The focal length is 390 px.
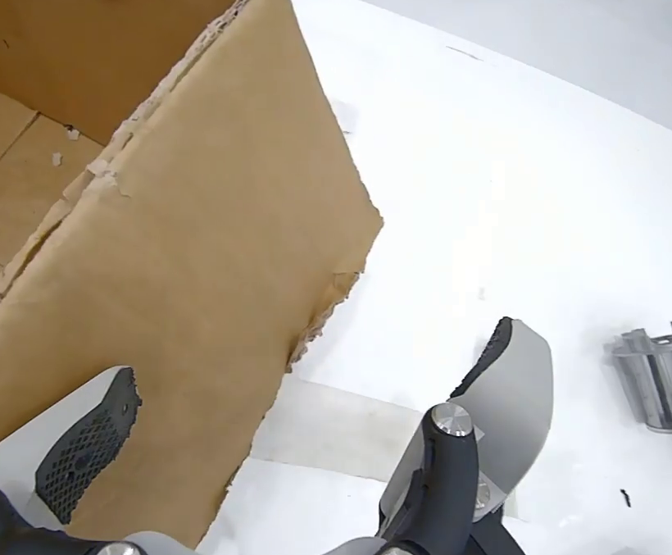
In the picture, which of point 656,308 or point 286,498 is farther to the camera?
point 656,308

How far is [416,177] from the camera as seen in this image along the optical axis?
1.062ft

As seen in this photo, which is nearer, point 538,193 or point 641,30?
point 538,193

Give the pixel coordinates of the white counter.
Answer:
(549, 156)

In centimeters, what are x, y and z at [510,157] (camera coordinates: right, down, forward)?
(13.9, -9.6, 35.2)

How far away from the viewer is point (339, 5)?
1.240 ft

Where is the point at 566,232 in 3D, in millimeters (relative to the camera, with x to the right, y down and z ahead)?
(177, -33, 336)

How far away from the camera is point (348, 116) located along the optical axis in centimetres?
33.2

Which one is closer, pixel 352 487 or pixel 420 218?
pixel 352 487

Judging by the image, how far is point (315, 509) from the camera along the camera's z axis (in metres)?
0.218

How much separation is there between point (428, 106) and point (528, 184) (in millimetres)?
105

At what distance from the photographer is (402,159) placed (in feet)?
1.074

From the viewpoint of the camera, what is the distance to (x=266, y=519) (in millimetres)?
210

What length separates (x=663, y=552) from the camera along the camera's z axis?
257 millimetres

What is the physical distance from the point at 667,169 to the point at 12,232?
0.549 m

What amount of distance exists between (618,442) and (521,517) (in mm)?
92

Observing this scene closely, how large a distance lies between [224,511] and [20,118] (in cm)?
33.0

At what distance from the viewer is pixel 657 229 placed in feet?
1.175
